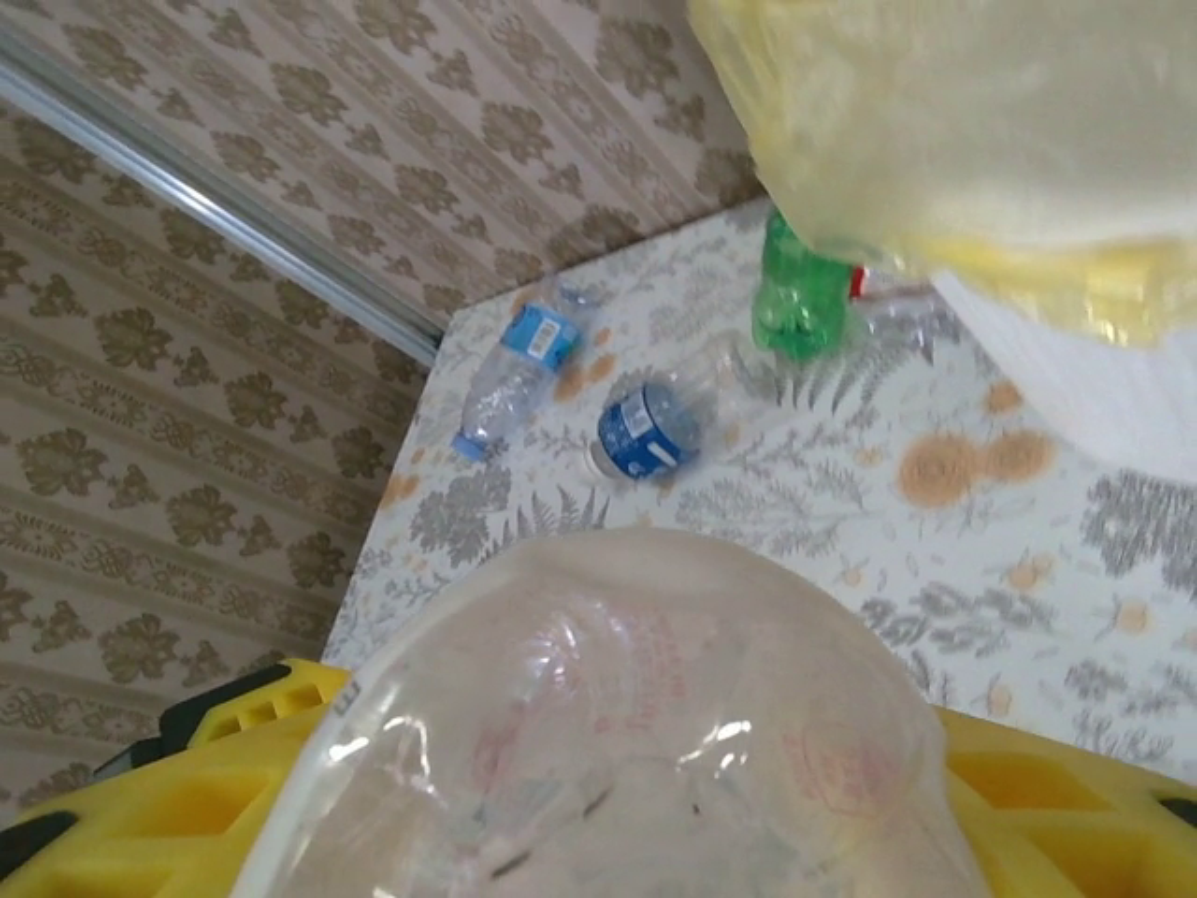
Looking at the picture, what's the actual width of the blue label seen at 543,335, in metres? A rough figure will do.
Approximately 0.05m.
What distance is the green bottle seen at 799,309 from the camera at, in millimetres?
The green bottle seen at 799,309 sits about 475mm away.
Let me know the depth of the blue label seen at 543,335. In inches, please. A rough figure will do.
Its depth is about 27in.
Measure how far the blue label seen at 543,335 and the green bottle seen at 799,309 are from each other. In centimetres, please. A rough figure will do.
Somewhere around 28cm.
